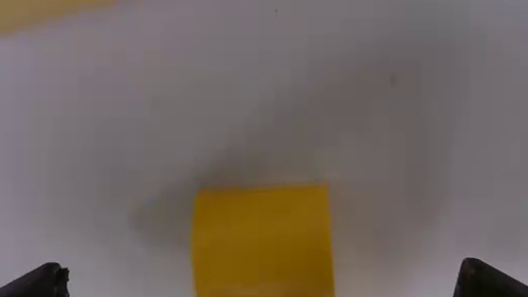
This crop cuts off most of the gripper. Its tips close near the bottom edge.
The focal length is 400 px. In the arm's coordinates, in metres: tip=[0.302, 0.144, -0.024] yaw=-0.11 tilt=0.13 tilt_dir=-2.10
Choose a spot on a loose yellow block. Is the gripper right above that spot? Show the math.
Loose yellow block: pixel (267, 276)
Where the gripper would land: (262, 284)
Gap right in the image ≈ 0.001 m
Gap up in the image ≈ 0.011 m
Image right, in the arm's axes = (cos(yaw), sin(yaw)) = (cos(-0.11), sin(-0.11)) = (0.994, -0.110)
Image up, in the arm's axes = (-sin(yaw), cos(yaw)) = (0.110, 0.994)
Move = gap right · image right + gap up · image up = 0.001 · (0.994, -0.110) + 0.011 · (0.110, 0.994) = (0.002, 0.011) m
Goal = tip + move = (0.302, 0.144) + (0.002, 0.011) = (0.304, 0.155) m
Distance to move = √(0.002² + 0.011²) = 0.011 m
Lined up (within 0.02 m)? 0.011 < 0.02, so yes
